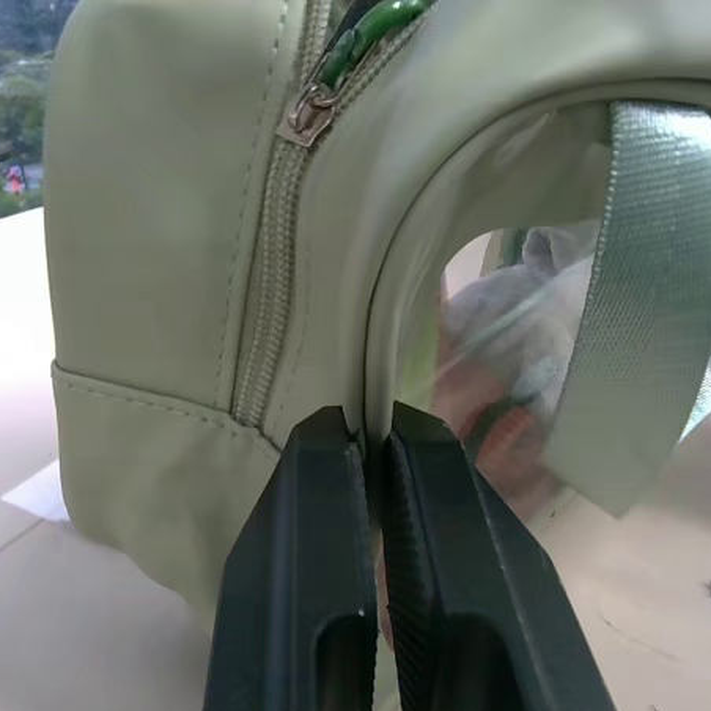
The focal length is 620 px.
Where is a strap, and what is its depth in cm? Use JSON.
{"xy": [639, 299], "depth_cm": 8.3}
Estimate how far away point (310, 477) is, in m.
0.075
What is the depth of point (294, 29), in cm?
10.4
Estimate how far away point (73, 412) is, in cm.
15.2
